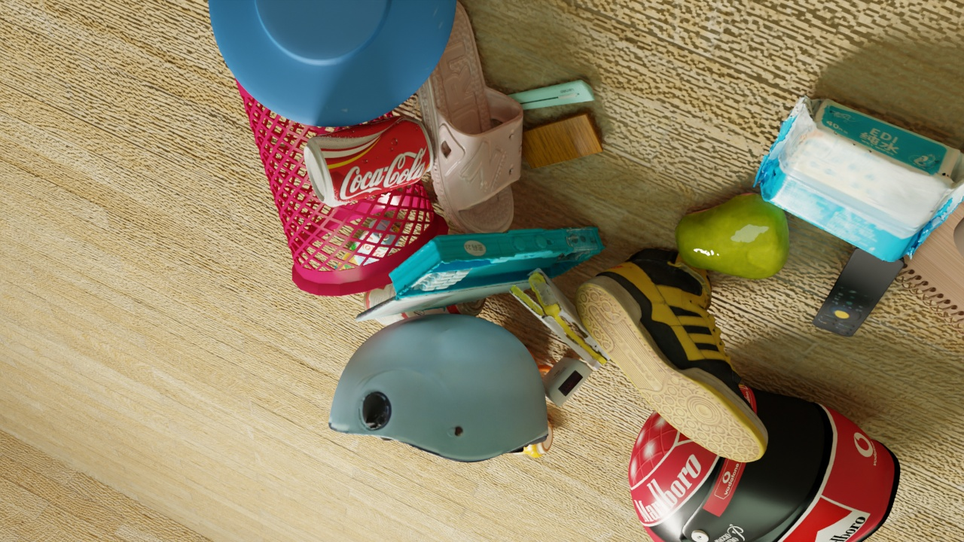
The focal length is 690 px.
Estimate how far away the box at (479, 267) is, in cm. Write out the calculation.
Edge pixels: (355, 320), (603, 247)
True span across the line of sight ≈ 27.8 cm
Span in pixels = sqrt((603 - 355)^2 + (320 - 247)^2) = 259 px
Distance = focal length * true span / span in pixels = 690 * 27.8 / 259 = 74.1 cm
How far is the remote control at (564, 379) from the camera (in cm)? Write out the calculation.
Edge pixels: (583, 362), (548, 398)
True span across the line of sight ≈ 6.4 cm
Span in pixels = sqrt((583 - 548)^2 + (398 - 362)^2) = 50 px
Distance = focal length * true span / span in pixels = 690 * 6.4 / 50 = 88.3 cm
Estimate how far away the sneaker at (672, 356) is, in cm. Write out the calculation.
Edge pixels: (633, 254), (750, 462)
True span across the line of sight ≈ 24.9 cm
Span in pixels = sqrt((750 - 633)^2 + (462 - 254)^2) = 239 px
Distance = focal length * true span / span in pixels = 690 * 24.9 / 239 = 71.9 cm
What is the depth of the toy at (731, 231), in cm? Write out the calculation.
Edge pixels: (675, 236), (789, 236)
True span across the line of sight ≈ 11.0 cm
Span in pixels = 789 - 675 = 114 px
Distance = focal length * true span / span in pixels = 690 * 11.0 / 114 = 66.6 cm
